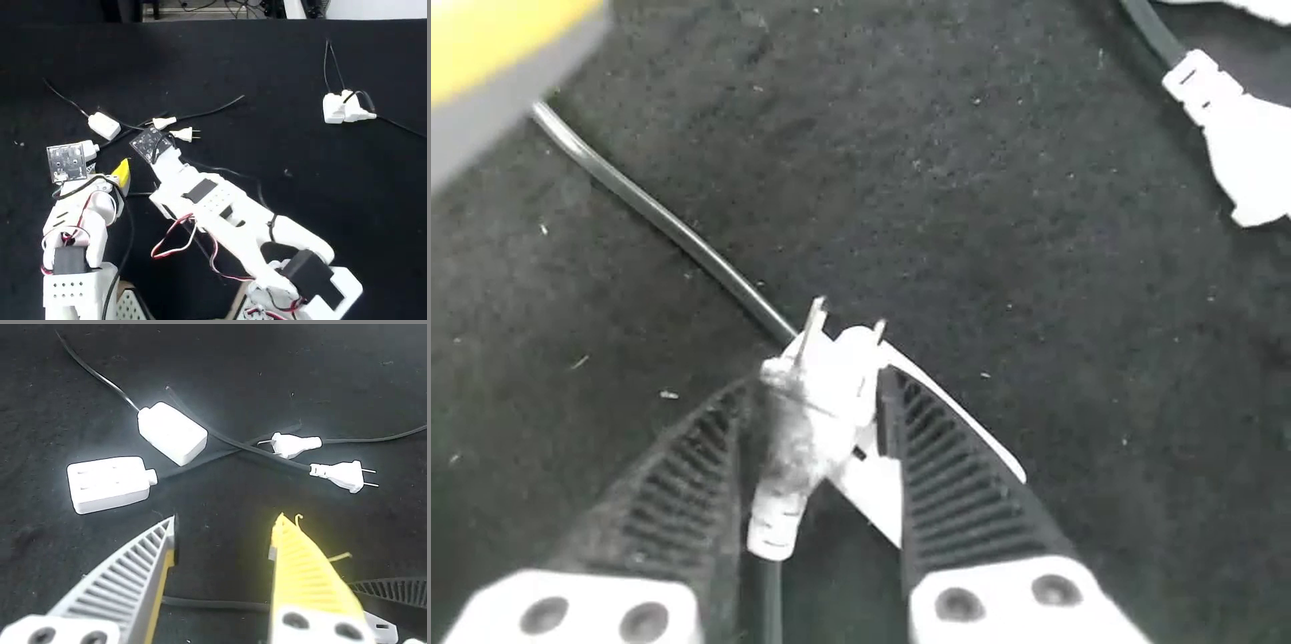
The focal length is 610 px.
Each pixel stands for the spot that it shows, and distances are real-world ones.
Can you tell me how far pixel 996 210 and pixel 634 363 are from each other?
3.57 inches

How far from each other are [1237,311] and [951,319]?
0.07 metres

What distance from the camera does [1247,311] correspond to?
0.14 meters

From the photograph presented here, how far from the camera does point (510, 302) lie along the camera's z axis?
14.2cm

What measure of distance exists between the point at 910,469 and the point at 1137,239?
80mm

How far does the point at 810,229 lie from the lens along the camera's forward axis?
0.463 ft

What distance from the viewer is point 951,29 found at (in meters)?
0.14

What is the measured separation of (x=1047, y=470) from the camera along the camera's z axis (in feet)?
0.46

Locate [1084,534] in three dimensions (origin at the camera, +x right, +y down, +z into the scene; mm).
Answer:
(53, 51, 141)

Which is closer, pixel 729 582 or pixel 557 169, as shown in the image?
pixel 729 582

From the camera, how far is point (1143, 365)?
0.14 m

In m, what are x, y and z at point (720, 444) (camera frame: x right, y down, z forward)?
(-0.023, 0.023, 0.105)

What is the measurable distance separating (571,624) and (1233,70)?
6.46 inches

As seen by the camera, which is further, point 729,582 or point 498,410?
point 498,410

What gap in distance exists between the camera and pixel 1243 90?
139 millimetres

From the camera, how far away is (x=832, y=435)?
0.411ft

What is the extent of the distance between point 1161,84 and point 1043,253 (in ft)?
0.15

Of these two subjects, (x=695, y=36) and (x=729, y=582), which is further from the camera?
(x=695, y=36)

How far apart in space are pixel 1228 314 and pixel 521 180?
0.542 ft

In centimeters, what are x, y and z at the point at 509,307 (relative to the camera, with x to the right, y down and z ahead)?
(-8.0, -0.1, 14.2)

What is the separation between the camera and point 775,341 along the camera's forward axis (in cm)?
14.2
